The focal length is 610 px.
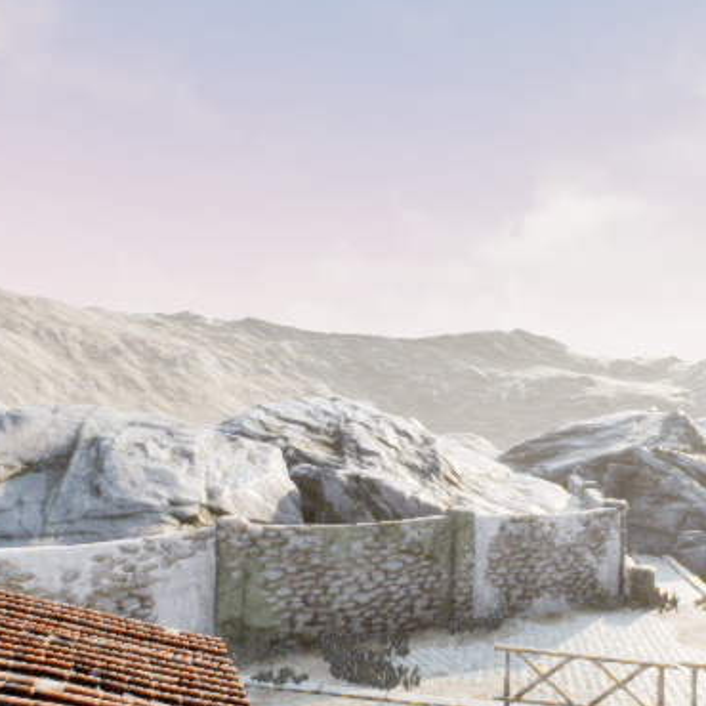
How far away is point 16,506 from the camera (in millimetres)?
15120

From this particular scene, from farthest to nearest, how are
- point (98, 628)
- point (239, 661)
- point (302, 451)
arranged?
point (302, 451)
point (239, 661)
point (98, 628)

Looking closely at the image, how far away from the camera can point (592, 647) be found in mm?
14541

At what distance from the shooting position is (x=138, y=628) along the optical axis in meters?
6.50

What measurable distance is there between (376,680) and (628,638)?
7372 millimetres

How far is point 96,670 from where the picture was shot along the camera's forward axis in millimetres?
5087

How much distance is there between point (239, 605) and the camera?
46.6 feet

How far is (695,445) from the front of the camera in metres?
34.7

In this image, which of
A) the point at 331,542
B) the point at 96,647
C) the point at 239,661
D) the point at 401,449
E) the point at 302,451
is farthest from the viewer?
the point at 401,449

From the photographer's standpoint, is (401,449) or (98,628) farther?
(401,449)

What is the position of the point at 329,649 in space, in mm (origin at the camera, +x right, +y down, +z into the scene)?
(-533, 7177, 14083)

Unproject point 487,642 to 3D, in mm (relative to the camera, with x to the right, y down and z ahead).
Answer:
(3518, 7586, 14974)

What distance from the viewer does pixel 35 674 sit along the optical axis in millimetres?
4771

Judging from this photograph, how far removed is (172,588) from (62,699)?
9.83 meters

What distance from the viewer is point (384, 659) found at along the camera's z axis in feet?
45.7

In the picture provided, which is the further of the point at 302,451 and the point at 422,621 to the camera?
the point at 302,451

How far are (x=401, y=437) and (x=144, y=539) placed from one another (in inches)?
601

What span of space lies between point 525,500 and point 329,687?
1482 cm

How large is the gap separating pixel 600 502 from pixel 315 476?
9984 mm

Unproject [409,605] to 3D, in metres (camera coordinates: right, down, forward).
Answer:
(1.55, 6.90, 15.80)

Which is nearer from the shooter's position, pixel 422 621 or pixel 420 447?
pixel 422 621

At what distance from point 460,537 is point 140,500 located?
27.6 ft

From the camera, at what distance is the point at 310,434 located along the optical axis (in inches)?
1006
